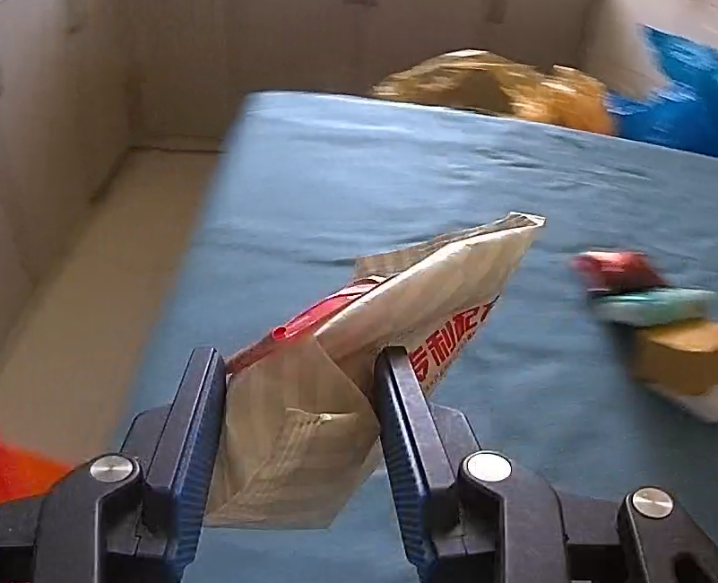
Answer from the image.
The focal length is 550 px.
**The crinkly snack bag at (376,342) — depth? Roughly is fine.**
~5 in

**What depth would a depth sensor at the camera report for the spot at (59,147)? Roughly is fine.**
~48 in

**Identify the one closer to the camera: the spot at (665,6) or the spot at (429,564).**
the spot at (429,564)

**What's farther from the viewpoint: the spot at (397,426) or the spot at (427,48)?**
the spot at (427,48)

